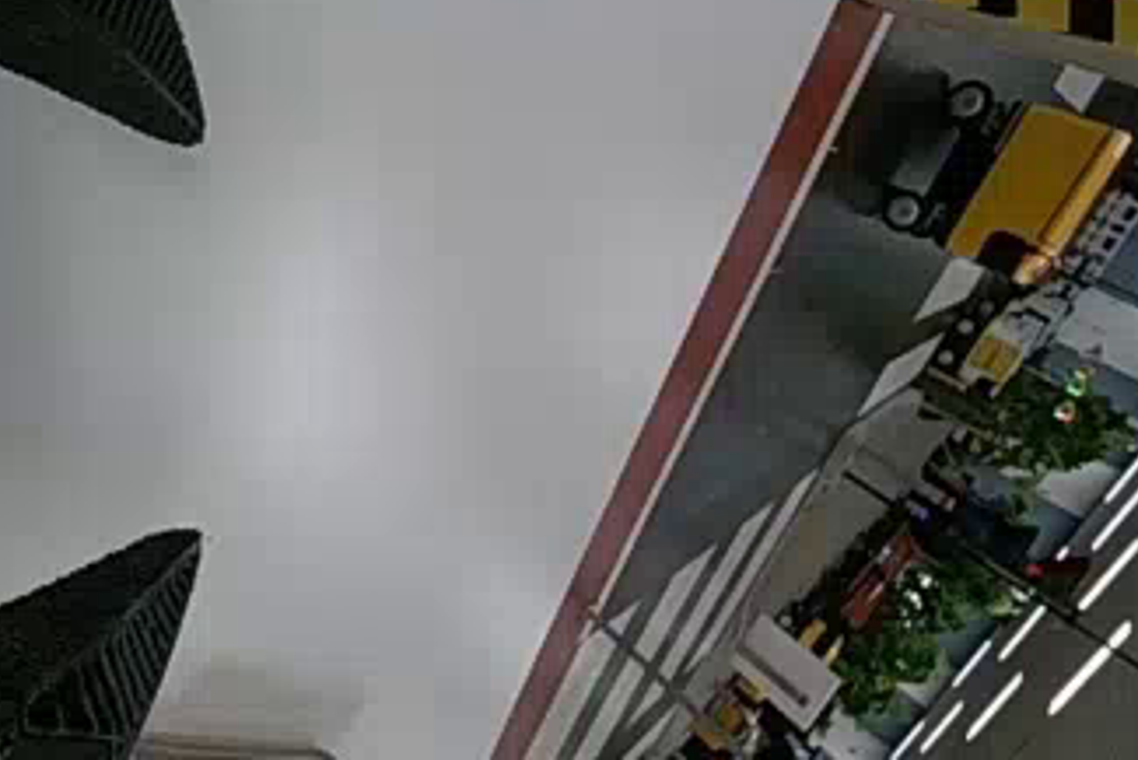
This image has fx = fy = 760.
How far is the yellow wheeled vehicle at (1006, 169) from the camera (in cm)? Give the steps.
Physical span: about 68.8 cm
Endpoints: (968, 256), (1035, 106)
Span in the image = sqrt((1035 - 968)^2 + (256 - 106)^2) = 164 px
Depth = focal length * physical span / span in the image = 760 * 68.8 / 164 = 318.8 cm
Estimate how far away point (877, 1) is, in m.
2.268
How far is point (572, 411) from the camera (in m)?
0.474
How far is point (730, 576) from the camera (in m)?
5.242
